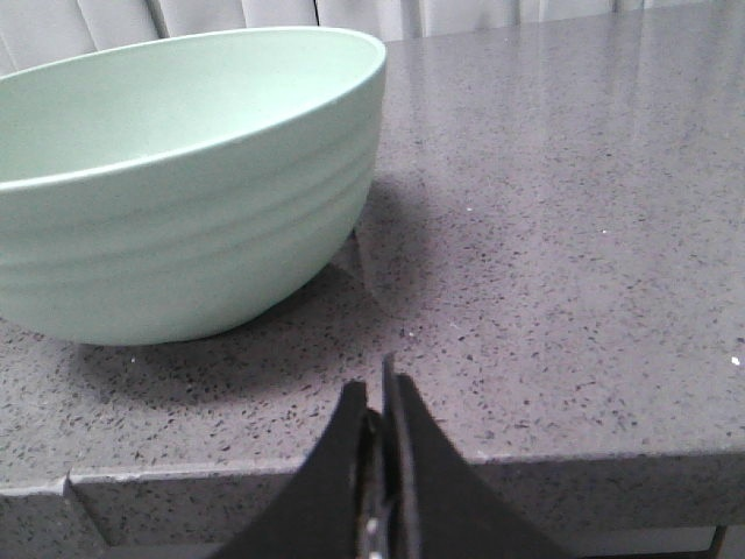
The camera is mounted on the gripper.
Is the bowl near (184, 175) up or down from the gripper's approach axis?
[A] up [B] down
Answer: [A] up
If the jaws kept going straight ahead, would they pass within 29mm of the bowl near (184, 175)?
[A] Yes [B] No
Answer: [B] No
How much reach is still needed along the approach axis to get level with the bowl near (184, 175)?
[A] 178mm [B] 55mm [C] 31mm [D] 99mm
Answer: [B] 55mm
